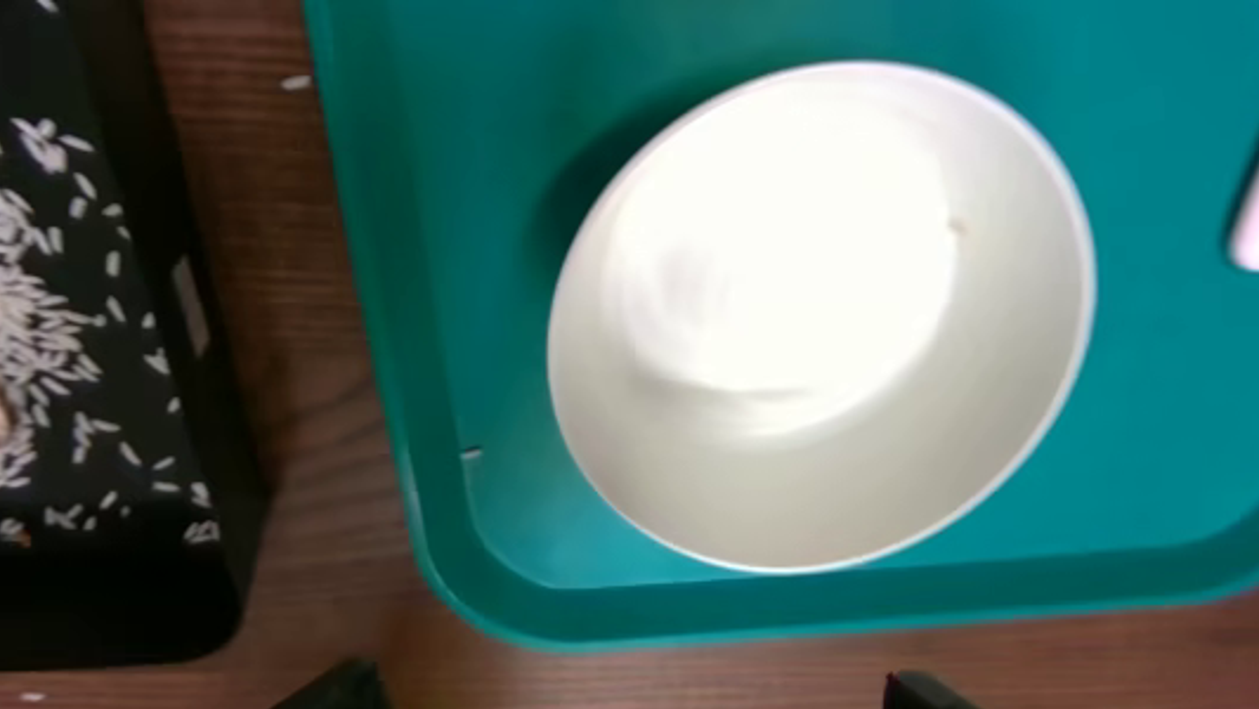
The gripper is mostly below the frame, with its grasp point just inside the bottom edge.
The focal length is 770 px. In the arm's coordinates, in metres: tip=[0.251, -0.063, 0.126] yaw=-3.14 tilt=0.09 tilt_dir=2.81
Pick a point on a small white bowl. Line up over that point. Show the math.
Small white bowl: pixel (827, 284)
Where the gripper would land: (600, 375)
Offset right in the picture ≈ 0.063 m
Offset up in the picture ≈ 0.013 m
Picture right, in the arm's axes = (cos(yaw), sin(yaw)) = (cos(-3.14), sin(-3.14)) = (-1.000, -0.002)
Picture up, in the arm's axes = (-sin(yaw), cos(yaw)) = (0.002, -1.000)
Move = offset right · picture right + offset up · picture up = 0.063 · (-1.000, -0.002) + 0.013 · (0.002, -1.000) = (-0.063, -0.013) m
Goal = tip + move = (0.251, -0.063) + (-0.063, -0.013) = (0.188, -0.076) m
Distance to move = √((-0.063)² + (-0.013)²) = 0.064 m
Already lined up (within 0.02 m)? 0.064 ≥ 0.02, so no
